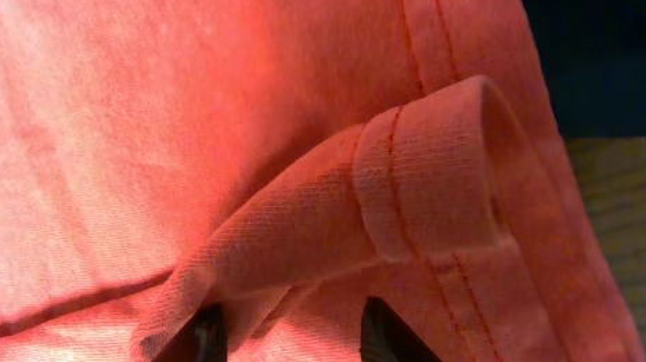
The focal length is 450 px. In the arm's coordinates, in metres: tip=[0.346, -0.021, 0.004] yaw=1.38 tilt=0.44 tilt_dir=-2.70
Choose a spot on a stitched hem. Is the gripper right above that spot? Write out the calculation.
Stitched hem: pixel (381, 188)
Going straight down, the gripper lands at: (306, 310)
Offset right in the image ~ 0.019 m
Offset up in the image ~ 0.032 m
Image right, in the arm's axes = (cos(yaw), sin(yaw)) = (cos(1.38), sin(1.38)) = (0.190, 0.982)
Image up, in the arm's axes = (-sin(yaw), cos(yaw)) = (-0.982, 0.190)
Move = offset right * image right + offset up * image up = 0.019 * (0.190, 0.982) + 0.032 * (-0.982, 0.190) = (-0.028, 0.025) m
Target = tip + move = (0.346, -0.021) + (-0.028, 0.025) = (0.318, 0.004) m
Distance to move = sqrt((-0.028)**2 + 0.025**2) = 0.038 m
Lined up (within 0.02 m)? 0.038 >= 0.02, so no
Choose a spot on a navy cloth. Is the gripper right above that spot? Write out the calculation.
Navy cloth: pixel (627, 21)
Going straight down, the gripper lands at: (306, 310)
Offset right in the image ~ 0.064 m
Offset up in the image ~ 0.064 m
Image right, in the arm's axes = (cos(yaw), sin(yaw)) = (cos(1.38), sin(1.38)) = (0.190, 0.982)
Image up, in the arm's axes = (-sin(yaw), cos(yaw)) = (-0.982, 0.190)
Move = offset right * image right + offset up * image up = 0.064 * (0.190, 0.982) + 0.064 * (-0.982, 0.190) = (-0.051, 0.075) m
Target = tip + move = (0.346, -0.021) + (-0.051, 0.075) = (0.295, 0.054) m
Distance to move = sqrt((-0.051)**2 + 0.075**2) = 0.091 m
Lined up (within 0.02 m)? 0.091 >= 0.02, so no
